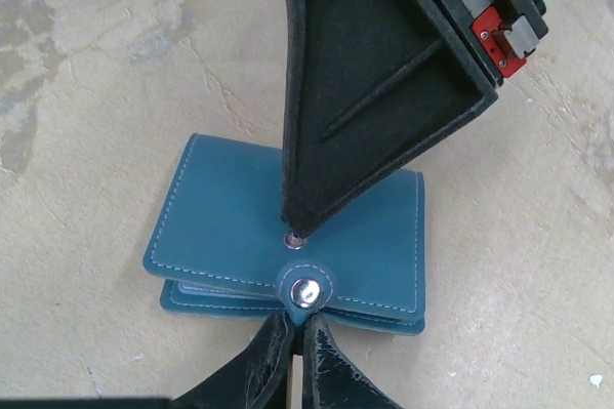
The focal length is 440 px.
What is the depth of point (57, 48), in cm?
20.7
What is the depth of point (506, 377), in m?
0.190
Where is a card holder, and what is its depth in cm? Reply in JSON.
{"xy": [220, 220], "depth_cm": 16.7}
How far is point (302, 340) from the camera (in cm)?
12.6
